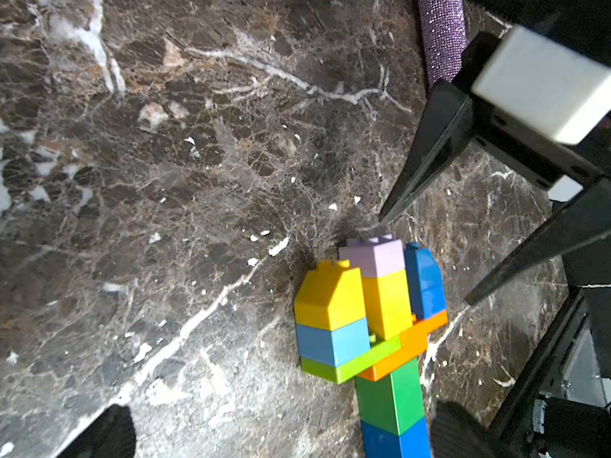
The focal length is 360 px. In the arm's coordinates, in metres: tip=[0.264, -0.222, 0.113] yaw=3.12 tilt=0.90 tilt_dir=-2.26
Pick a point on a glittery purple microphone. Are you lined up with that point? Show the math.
Glittery purple microphone: at (440, 0)
Where the gripper would land if it went straight down: (149, 361)
Gap right in the picture ≈ 0.248 m
Gap up in the picture ≈ 0.289 m
Picture right, in the arm's axes = (cos(yaw), sin(yaw)) = (cos(3.12), sin(3.12)) = (-1.000, 0.022)
Picture up, in the arm's axes = (-sin(yaw), cos(yaw)) = (-0.022, -1.000)
Move = gap right × picture right + gap up × picture up = 0.248 × (-1.000, 0.022) + 0.289 × (-0.022, -1.000) = (-0.254, -0.284) m
Target = tip + move = (0.264, -0.222) + (-0.254, -0.284) = (0.010, -0.506) m
Distance to move = √((-0.254)² + (-0.284)²) = 0.381 m
Lined up (within 0.02 m)? 0.381 ≥ 0.02, so no
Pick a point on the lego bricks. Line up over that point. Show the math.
Lego bricks: at (378, 342)
Where the gripper would land if it went straight down: (149, 361)
Gap right in the picture ≈ 0.137 m
Gap up in the picture ≈ 0.001 m
Picture right, in the arm's axes = (cos(yaw), sin(yaw)) = (cos(3.12), sin(3.12)) = (-1.000, 0.022)
Picture up, in the arm's axes = (-sin(yaw), cos(yaw)) = (-0.022, -1.000)
Move = gap right × picture right + gap up × picture up = 0.137 × (-1.000, 0.022) + 0.001 × (-0.022, -1.000) = (-0.137, 0.002) m
Target = tip + move = (0.264, -0.222) + (-0.137, 0.002) = (0.127, -0.220) m
Distance to move = √((-0.137)² + 0.002²) = 0.137 m
Lined up already (within 0.02 m)? 0.137 ≥ 0.02, so no
